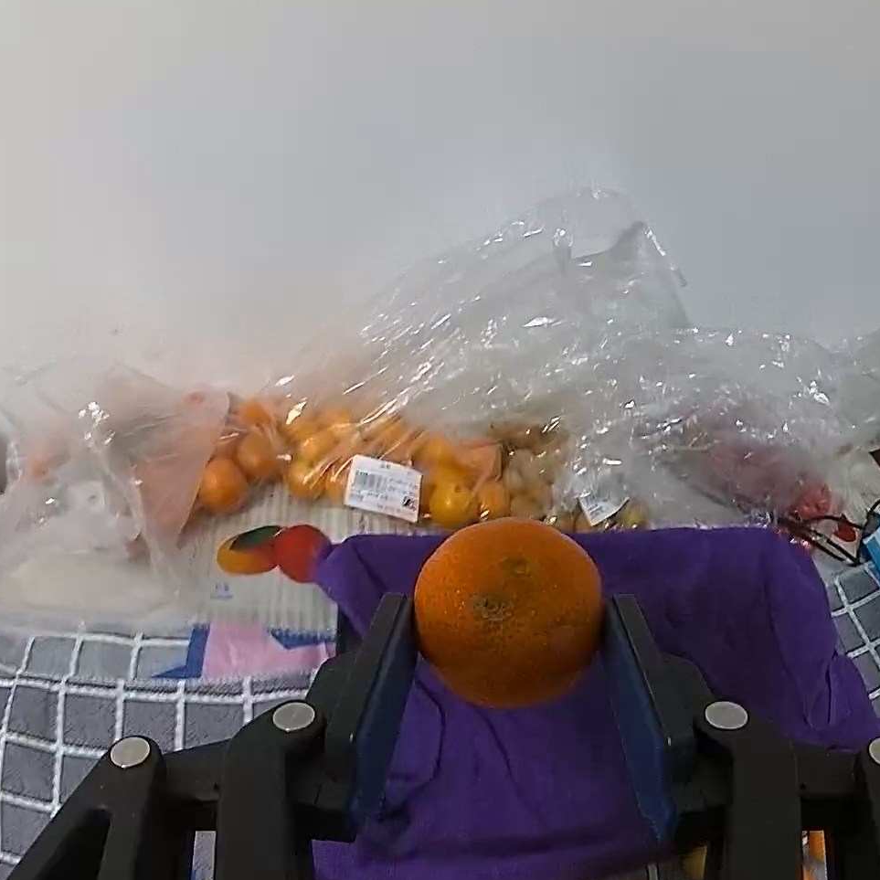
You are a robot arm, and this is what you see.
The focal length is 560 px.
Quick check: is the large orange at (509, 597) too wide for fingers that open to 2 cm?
Yes.

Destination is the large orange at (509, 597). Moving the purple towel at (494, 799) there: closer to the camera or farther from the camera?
Closer.

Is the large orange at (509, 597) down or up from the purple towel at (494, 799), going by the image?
Up.

